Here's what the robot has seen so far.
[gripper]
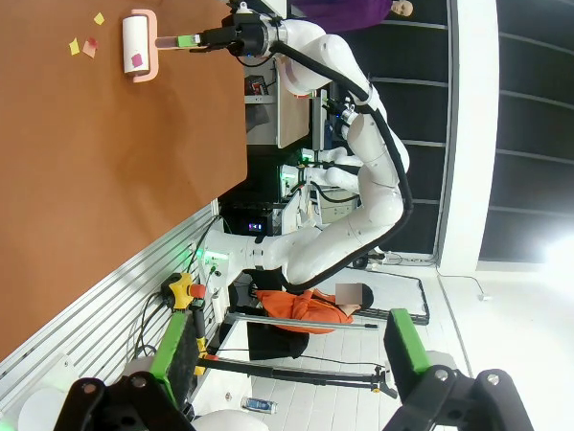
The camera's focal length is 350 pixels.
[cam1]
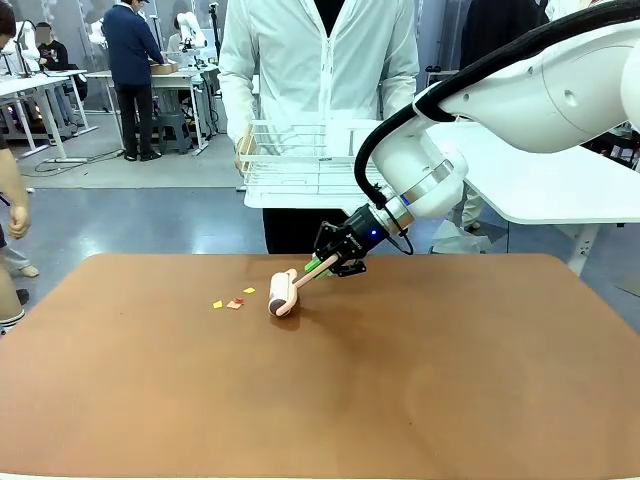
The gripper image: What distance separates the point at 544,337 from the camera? I'd estimate 9.2 feet.
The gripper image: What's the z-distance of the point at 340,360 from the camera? Roughly 9.1 feet from the viewpoint.
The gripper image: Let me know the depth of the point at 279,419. Around 7.2 feet.
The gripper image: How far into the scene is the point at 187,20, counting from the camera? The camera is 2.3 feet from the point at 187,20.
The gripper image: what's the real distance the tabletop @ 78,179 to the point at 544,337 Looks like 13.3 feet.
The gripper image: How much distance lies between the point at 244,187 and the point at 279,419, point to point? Roughly 5.4 feet.
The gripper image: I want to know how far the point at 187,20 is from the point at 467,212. Close to 13.8 feet.
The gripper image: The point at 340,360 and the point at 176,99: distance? Close to 8.7 feet.
